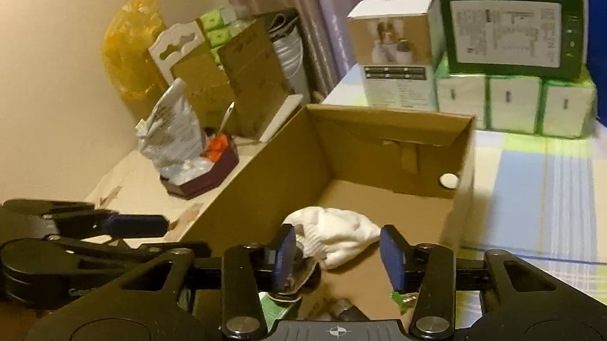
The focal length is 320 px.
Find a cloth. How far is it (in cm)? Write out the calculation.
Location: (332, 236)
Edges: (320, 207), (352, 258)
Apparent size = sqrt((352 - 320)^2 + (258 - 207)^2) = 60 px
True size: about 6.8 cm
Depth = focal length * true size / apparent size = 320 * 6.8 / 60 = 36.3 cm
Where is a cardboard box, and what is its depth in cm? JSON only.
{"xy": [377, 164], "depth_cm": 41.2}
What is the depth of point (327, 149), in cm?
44.1
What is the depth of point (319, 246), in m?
0.34
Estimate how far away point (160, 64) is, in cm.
121.1
